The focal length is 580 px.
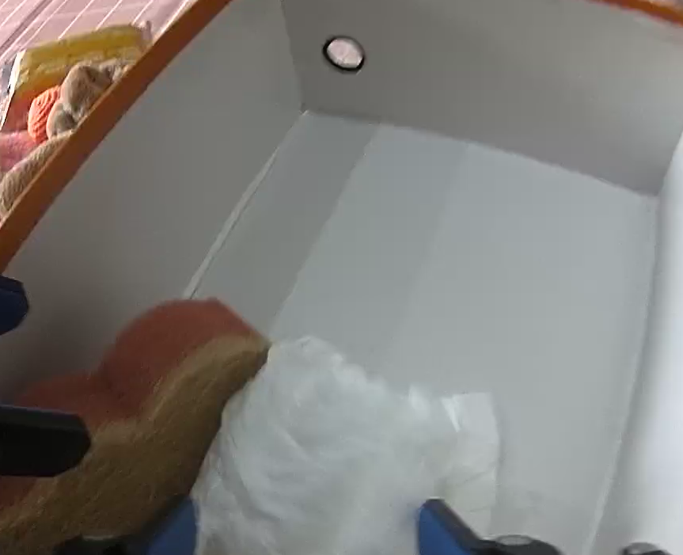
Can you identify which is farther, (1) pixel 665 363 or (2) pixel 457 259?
(2) pixel 457 259

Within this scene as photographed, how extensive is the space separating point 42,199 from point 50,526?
106 mm

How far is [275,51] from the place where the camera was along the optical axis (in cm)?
29.6

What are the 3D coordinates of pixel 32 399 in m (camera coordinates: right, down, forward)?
(-0.102, 0.038, 0.175)

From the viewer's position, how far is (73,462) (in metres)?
0.13

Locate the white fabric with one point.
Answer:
[335,463]

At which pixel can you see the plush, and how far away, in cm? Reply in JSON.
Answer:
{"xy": [153, 423], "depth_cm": 17.3}

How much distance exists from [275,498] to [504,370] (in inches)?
4.82

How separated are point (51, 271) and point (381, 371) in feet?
0.46

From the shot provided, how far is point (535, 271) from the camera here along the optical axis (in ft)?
0.89

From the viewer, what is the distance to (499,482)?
0.22 m

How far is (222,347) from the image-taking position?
18.7 cm

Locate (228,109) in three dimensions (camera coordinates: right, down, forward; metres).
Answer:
(-0.052, -0.081, 0.273)

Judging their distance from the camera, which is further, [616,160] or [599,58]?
[616,160]

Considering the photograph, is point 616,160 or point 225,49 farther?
point 616,160

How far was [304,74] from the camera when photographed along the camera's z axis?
1.063ft

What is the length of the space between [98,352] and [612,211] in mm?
256

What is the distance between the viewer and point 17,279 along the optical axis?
0.575 feet

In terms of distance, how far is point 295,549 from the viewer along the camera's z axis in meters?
0.16
